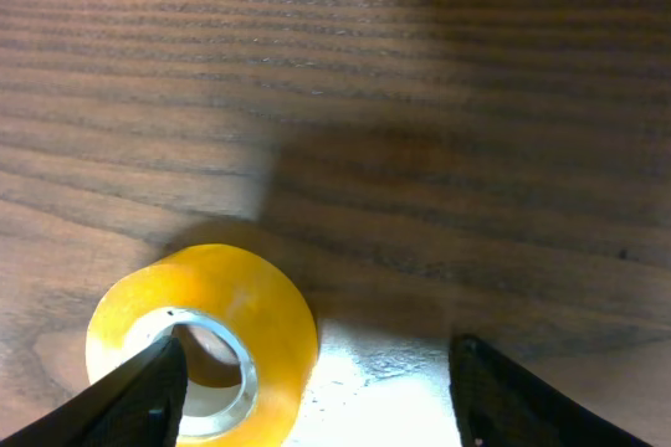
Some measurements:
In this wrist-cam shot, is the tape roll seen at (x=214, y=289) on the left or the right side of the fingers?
Left.
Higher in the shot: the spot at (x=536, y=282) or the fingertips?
The spot at (x=536, y=282).
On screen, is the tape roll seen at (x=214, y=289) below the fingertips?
No.
